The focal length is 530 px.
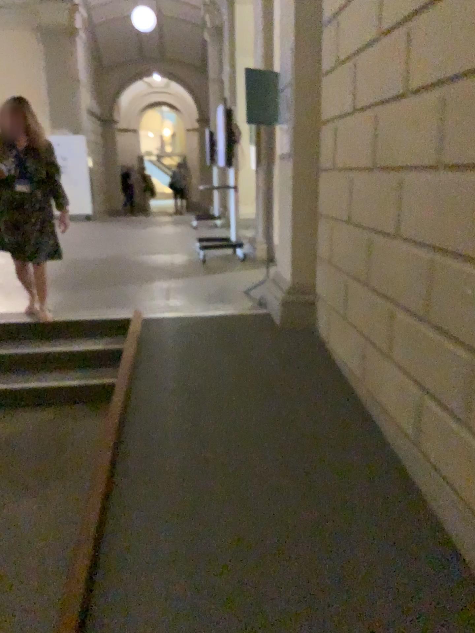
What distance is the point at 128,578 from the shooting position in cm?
174

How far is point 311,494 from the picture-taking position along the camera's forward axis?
83.6 inches

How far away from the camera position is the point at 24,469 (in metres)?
2.72

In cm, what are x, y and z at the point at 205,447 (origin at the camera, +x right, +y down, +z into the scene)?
(-14, 63, 243)

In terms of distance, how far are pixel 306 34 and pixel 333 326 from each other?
5.99 feet

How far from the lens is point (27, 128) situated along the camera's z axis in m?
3.88

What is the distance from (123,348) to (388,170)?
77.3 inches

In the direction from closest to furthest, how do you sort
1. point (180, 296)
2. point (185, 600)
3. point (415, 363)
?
point (185, 600) → point (415, 363) → point (180, 296)

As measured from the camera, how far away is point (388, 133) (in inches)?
90.3

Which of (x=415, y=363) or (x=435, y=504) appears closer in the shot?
(x=435, y=504)

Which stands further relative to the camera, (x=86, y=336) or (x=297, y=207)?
(x=86, y=336)

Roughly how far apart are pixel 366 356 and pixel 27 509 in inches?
69.1

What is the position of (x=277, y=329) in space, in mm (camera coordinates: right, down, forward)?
(288, 137, 3781)

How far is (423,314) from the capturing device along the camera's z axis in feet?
6.66

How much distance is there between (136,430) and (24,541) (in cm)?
66

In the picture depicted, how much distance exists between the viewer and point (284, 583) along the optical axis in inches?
67.3

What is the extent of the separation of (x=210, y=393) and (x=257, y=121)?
2310mm

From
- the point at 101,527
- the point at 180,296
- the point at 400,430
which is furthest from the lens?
the point at 180,296

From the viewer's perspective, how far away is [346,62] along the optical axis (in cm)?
284

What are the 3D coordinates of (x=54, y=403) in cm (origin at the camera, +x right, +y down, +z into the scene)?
(-121, 62, 355)

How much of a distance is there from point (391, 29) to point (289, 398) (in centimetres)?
180

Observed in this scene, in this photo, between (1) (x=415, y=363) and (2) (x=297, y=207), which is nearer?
(1) (x=415, y=363)

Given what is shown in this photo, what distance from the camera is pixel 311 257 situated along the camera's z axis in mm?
3793
